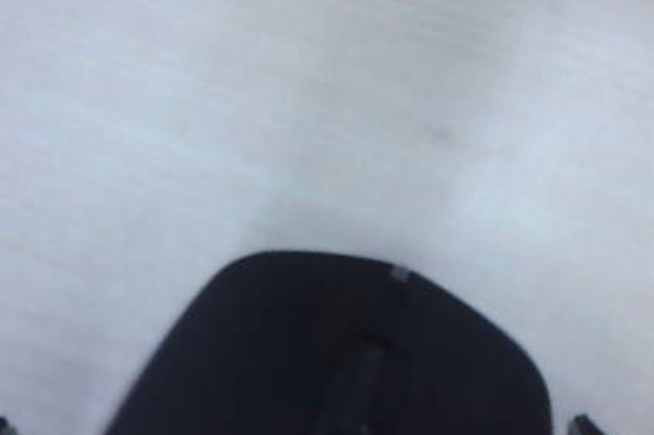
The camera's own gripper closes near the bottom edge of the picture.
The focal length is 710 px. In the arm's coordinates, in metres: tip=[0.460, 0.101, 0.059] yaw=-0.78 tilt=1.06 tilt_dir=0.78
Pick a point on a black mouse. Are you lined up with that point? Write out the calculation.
Black mouse: pixel (323, 387)
Going straight down, the gripper lands at: (292, 422)
Error right in the picture ~ 0.004 m
Error up in the picture ~ 0.005 m
Picture right, in the arm's axes = (cos(yaw), sin(yaw)) = (cos(-0.78), sin(-0.78)) = (0.711, -0.703)
Picture up, in the arm's axes = (-sin(yaw), cos(yaw)) = (0.703, 0.711)
Move = error right * picture right + error up * picture up = 0.004 * (0.711, -0.703) + 0.005 * (0.703, 0.711) = (0.006, 0.001) m
New position = tip + move = (0.460, 0.101) + (0.006, 0.001) = (0.466, 0.102) m
Distance to move = sqrt(0.006**2 + 0.001**2) = 0.006 m
Lined up (within 0.02 m)? 0.006 < 0.02, so yes
